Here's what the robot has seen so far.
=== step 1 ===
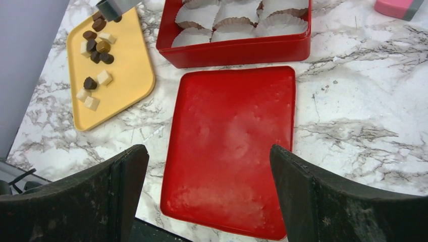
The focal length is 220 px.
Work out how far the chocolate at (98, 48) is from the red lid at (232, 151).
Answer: 40.6 centimetres
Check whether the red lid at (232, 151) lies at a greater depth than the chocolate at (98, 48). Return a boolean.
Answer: false
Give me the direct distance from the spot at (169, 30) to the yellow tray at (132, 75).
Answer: 13.1 centimetres
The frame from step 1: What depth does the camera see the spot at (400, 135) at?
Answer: 26.8 centimetres
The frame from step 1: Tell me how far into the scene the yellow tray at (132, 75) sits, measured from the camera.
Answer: 46.7 centimetres
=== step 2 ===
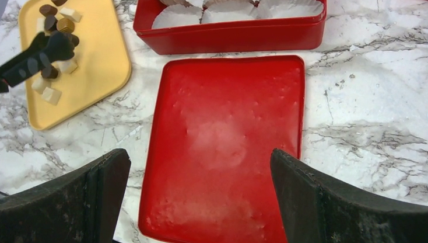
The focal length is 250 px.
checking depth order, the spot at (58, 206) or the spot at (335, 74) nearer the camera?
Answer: the spot at (58, 206)
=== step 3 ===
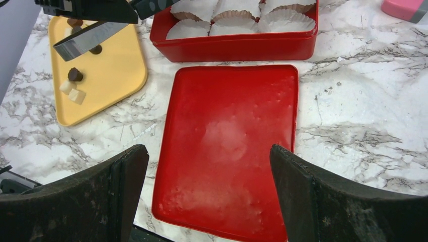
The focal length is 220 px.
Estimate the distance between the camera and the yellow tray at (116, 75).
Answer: 43.4 centimetres
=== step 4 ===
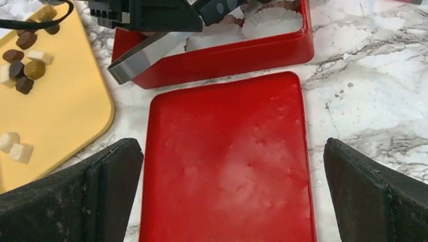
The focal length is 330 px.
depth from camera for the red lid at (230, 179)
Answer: 37.9 centimetres
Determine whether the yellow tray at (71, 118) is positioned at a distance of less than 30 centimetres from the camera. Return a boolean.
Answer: false
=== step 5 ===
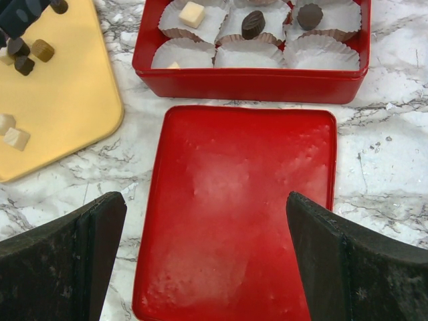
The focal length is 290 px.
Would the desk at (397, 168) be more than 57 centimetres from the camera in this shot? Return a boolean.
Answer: false
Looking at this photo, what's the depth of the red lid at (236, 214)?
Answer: 32.0 centimetres
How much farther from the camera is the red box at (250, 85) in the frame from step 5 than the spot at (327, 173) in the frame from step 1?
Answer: 22.2 centimetres
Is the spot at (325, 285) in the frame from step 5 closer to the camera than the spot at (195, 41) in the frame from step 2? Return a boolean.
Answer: true
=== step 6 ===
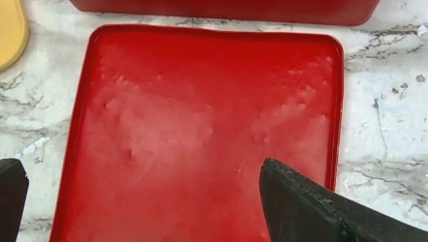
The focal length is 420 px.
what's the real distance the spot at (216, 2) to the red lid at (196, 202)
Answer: 15.0 centimetres
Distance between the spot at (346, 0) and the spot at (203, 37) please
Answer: 10.7 centimetres
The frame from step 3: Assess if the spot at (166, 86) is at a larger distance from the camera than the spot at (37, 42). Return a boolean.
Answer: false
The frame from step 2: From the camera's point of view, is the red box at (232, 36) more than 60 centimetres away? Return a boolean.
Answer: false
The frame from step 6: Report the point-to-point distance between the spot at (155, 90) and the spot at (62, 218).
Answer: 12.5 centimetres
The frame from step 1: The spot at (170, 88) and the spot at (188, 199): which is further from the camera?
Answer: the spot at (170, 88)
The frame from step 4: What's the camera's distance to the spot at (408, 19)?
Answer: 34.9 centimetres
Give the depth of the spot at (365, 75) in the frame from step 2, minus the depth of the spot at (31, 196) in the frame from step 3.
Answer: 23.7 centimetres
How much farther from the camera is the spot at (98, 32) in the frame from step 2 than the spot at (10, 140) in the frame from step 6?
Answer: 11.3 centimetres
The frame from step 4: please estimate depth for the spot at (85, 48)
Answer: 54.4 centimetres
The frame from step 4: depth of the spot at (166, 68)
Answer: 40.9 centimetres
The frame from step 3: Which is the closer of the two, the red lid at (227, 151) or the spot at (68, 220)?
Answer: the spot at (68, 220)
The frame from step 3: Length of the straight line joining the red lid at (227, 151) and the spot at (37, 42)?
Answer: 57.3 centimetres
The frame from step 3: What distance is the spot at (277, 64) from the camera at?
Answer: 32.8 centimetres
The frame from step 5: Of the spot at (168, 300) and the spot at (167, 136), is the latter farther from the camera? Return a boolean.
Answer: true
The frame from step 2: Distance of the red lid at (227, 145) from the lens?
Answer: 33.1 centimetres
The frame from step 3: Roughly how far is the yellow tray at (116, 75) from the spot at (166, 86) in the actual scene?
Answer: 12.0 centimetres
